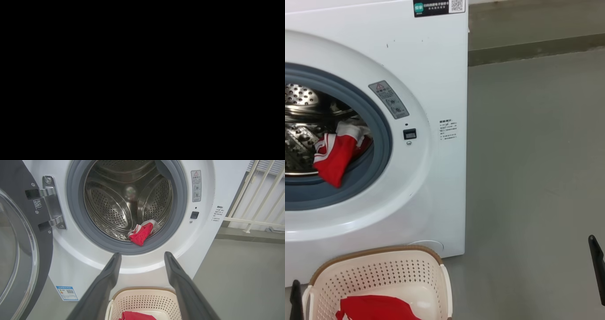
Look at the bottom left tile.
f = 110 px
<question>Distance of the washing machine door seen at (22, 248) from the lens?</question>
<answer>19.2cm</answer>
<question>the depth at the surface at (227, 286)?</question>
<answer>73.1cm</answer>
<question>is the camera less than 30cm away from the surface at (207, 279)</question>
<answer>no</answer>
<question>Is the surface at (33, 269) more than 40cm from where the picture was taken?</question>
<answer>no</answer>
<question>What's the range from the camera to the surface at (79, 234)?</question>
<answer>34.7cm</answer>
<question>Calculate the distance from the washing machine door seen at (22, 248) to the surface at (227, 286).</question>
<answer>100.9cm</answer>
